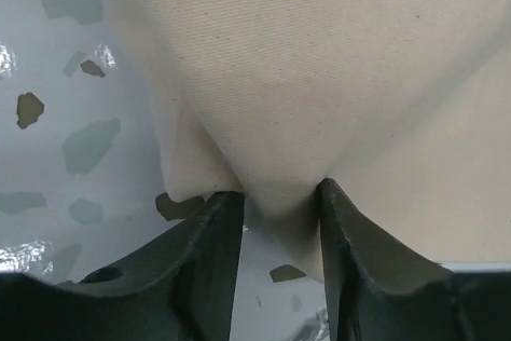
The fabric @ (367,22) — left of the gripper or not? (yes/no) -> No
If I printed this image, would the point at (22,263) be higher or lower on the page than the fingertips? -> In the image, the point at (22,263) appears lower than the fingertips.
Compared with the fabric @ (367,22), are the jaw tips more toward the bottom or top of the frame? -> The jaw tips are closer to the bottom edge than the fabric @ (367,22).
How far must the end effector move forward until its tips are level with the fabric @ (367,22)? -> 1.9 in more.
